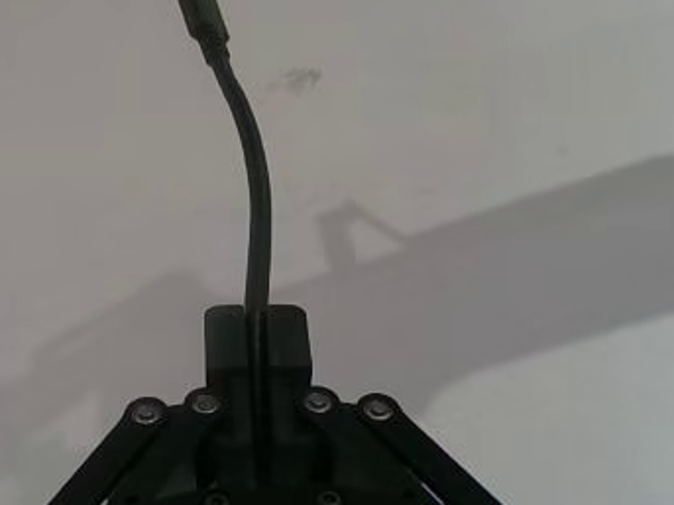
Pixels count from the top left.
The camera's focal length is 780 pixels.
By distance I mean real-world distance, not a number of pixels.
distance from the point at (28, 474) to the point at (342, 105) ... 8.8 in
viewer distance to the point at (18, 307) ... 13.7 in
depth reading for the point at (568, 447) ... 10.5 in
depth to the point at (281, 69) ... 16.2 in
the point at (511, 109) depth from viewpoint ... 14.3 in
